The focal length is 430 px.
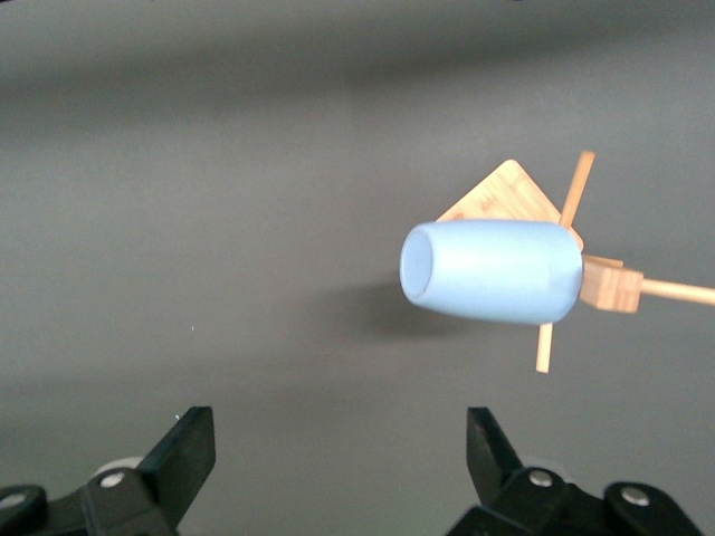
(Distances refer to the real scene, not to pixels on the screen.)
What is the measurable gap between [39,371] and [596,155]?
90.3 centimetres

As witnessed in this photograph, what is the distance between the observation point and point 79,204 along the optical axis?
25.61 inches

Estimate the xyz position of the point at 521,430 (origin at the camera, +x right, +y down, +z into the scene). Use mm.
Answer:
(236, 236, 631)

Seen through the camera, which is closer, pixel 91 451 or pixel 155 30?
pixel 155 30

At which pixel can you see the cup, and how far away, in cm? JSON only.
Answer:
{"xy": [492, 273], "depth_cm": 27.3}

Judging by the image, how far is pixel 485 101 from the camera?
570 millimetres

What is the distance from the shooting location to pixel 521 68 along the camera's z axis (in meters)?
0.561

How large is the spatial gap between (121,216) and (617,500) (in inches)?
27.72

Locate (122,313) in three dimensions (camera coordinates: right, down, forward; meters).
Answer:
(-0.371, 0.068, 0.669)

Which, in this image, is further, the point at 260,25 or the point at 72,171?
the point at 72,171

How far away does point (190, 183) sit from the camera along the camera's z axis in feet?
2.062

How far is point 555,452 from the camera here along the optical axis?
0.631m

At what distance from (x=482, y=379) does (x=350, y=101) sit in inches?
17.11

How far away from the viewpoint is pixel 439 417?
64.1 cm

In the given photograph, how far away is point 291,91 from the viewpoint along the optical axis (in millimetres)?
594

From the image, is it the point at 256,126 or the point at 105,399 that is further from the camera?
the point at 105,399

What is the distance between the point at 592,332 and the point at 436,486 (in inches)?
12.85

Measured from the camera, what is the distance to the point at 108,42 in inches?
23.99
